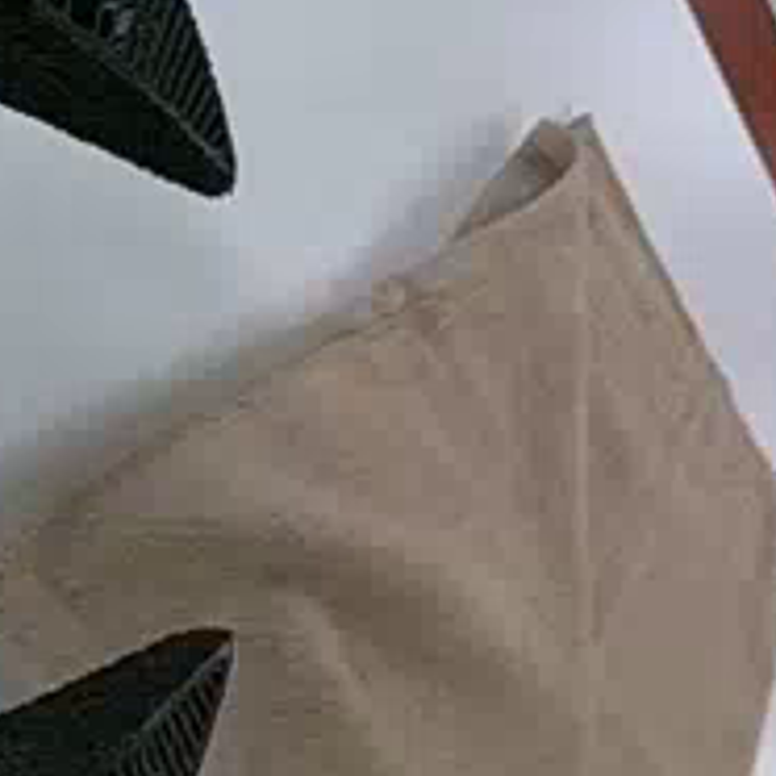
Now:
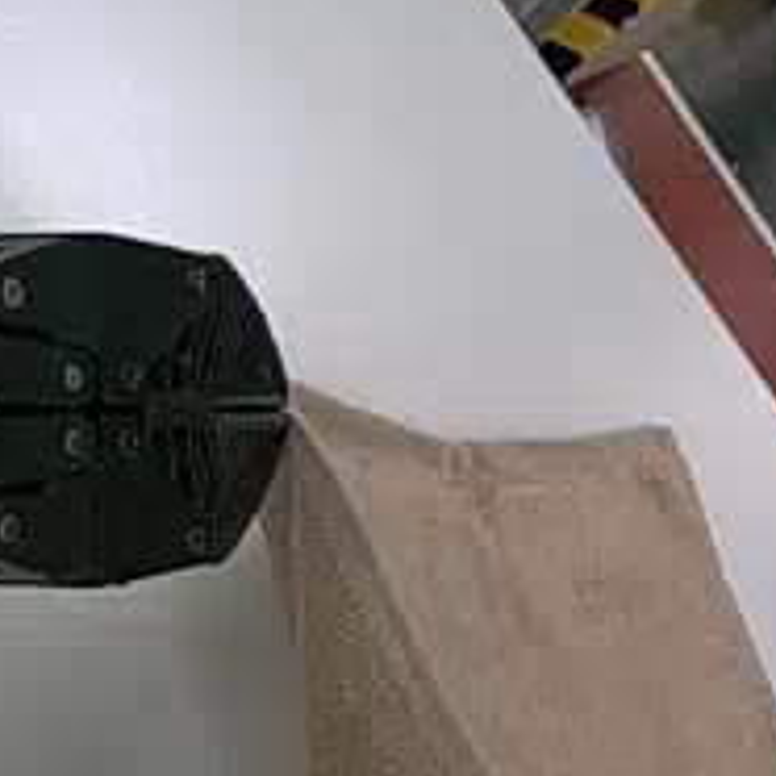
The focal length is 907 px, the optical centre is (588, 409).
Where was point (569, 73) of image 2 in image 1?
out of view
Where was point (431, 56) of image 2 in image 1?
out of view
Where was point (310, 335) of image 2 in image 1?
out of view
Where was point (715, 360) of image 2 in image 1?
out of view
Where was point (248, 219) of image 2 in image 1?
out of view
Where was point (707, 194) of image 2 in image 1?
out of view
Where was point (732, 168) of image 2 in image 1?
out of view
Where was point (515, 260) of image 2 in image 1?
out of view
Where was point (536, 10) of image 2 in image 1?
out of view
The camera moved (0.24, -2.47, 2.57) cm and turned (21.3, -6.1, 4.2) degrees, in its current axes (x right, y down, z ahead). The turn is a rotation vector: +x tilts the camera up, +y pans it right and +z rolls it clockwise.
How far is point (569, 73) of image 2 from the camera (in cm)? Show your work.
Same point in image 1: out of view, so can't triangulate
Depth ~ 219.2 cm
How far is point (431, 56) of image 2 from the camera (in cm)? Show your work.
Same point in image 1: out of view, so can't triangulate
Depth ~ 46.1 cm
